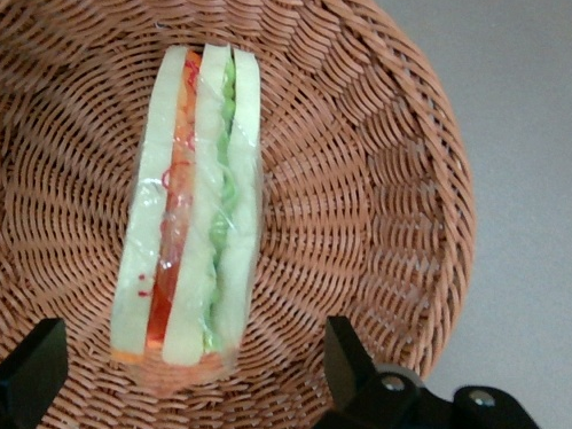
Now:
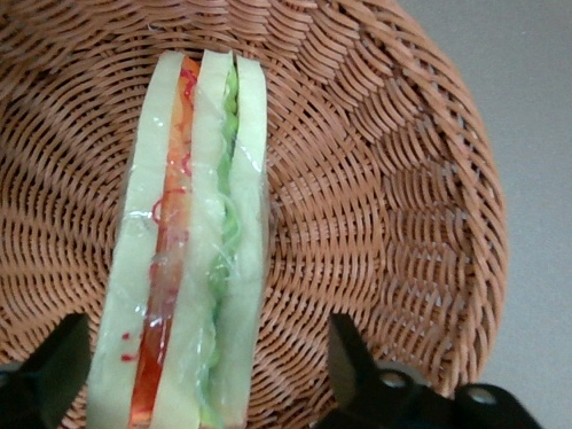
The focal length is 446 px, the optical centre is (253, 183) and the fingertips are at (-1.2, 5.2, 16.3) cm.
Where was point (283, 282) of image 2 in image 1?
[279, 252]
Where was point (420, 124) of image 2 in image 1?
[396, 106]
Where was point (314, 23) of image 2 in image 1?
[301, 19]
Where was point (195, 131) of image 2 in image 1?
[198, 113]
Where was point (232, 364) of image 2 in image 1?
[230, 299]
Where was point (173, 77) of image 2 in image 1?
[178, 67]
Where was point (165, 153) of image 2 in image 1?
[172, 131]
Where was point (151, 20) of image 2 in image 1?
[158, 18]
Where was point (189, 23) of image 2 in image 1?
[192, 21]
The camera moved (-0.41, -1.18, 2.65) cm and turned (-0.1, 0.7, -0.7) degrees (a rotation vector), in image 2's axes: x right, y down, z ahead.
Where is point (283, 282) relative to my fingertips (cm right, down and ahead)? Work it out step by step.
In image 1: (279, 252)
Lens distortion: small
Without the rotation = (279, 252) rotated by (0.1, -0.7, 0.7) degrees = (273, 251)
Shift in y = 251 - 282 = -31 px
Pixels from centre = 251 - 183 = 68 px
Depth = (focal length · move down - pixels from centre · move ahead) / shift = (446 · (-1.18) - 68 · 2.65) / (-31) = (-526.28 - 180.2) / (-31) = -706.48 / (-31) = 22.8 cm
Right of the camera = (x - centre x) · depth / focal length = (283 - 253) · 22.8 / 446 = 1.5 cm
Down from the camera = (y - centre y) · depth / focal length = (282 - 183) · 22.8 / 446 = 5.1 cm
Offset = (right, down, depth) - fingertips = (1.5, 5.1, 22.8) - (-1.2, 5.2, 16.3) = (2.7, -0.1, 6.5) cm
Between the fingers? no
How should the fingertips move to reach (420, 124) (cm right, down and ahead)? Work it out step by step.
In image 1: (396, 106)
Lens distortion: small
Without the rotation = (396, 106) rotated by (0.1, -0.7, 0.7) degrees = (391, 107)
Shift in x = 391 - 420 = -29 px
Pixels from centre = 391 - 253 = 138 px
Depth = (focal length · move right - pixels from centre · move ahead) / shift = (446 · (-0.41) - 138 · 2.65) / (-29) = (-182.86 - 365.7) / (-29) = -548.56 / (-29) = 18.9 cm
Right of the camera = (x - centre x) · depth / focal length = (420 - 253) · 18.9 / 446 = 7.1 cm
Down from the camera = (y - centre y) · depth / focal length = (124 - 183) · 18.9 / 446 = -2.5 cm
Offset = (right, down, depth) - fingertips = (7.1, -2.5, 18.9) - (-1.2, 5.2, 16.3) = (8.3, -7.7, 2.6) cm
Between the fingers? no
